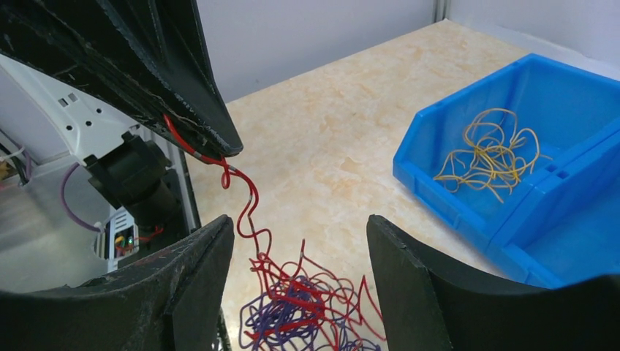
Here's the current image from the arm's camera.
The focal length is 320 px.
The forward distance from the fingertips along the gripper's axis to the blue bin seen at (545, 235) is 4.0 inches.
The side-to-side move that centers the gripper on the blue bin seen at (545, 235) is 10.9 inches right.
